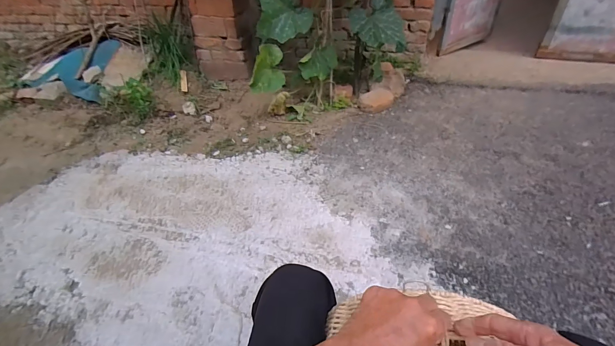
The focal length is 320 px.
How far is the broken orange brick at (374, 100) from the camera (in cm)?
175.5
